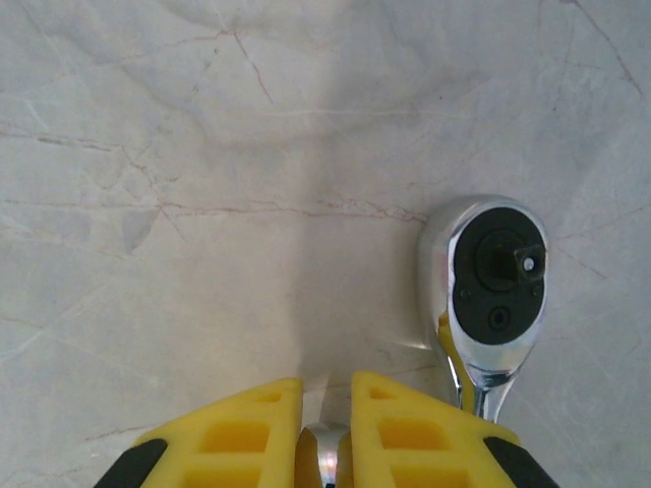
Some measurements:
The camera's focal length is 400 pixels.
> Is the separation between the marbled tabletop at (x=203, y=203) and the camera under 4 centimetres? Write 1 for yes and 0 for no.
0
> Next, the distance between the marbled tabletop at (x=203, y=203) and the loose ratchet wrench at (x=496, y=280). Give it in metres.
about 0.066 metres
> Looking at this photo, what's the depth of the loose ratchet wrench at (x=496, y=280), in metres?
about 0.083 metres
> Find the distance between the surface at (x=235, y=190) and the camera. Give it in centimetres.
about 9.0 centimetres
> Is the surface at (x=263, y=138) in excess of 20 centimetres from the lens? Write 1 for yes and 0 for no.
0
